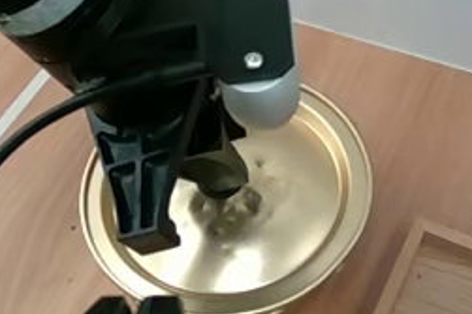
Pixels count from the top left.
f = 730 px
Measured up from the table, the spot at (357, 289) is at 0 cm.
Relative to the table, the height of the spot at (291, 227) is 7 cm.
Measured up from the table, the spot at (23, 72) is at 0 cm.
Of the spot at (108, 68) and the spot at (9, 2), the spot at (9, 2) is higher.
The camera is 43 cm above the table.
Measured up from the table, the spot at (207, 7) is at 24 cm.
